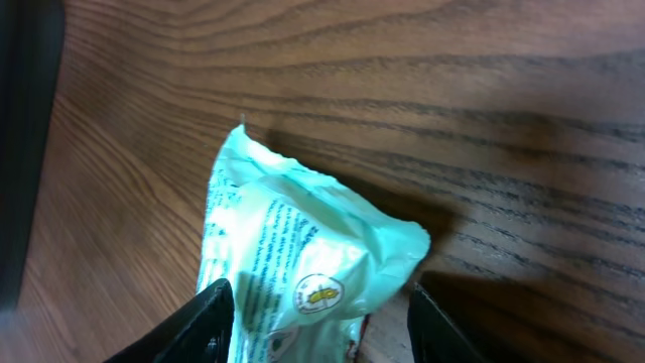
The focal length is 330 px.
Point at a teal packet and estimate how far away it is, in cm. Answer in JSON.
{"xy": [314, 256], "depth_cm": 8.4}
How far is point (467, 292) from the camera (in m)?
0.10
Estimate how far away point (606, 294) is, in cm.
7.8
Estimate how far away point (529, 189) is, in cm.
8.7
